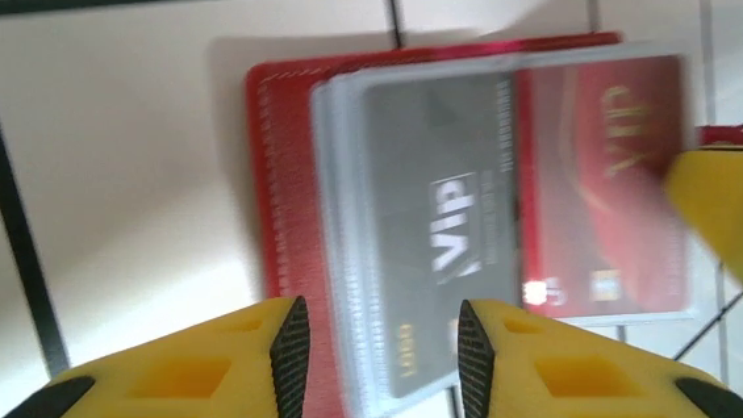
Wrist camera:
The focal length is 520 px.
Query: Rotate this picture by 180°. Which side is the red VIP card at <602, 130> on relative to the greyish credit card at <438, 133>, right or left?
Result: left
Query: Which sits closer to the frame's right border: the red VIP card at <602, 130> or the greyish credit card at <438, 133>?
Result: the red VIP card
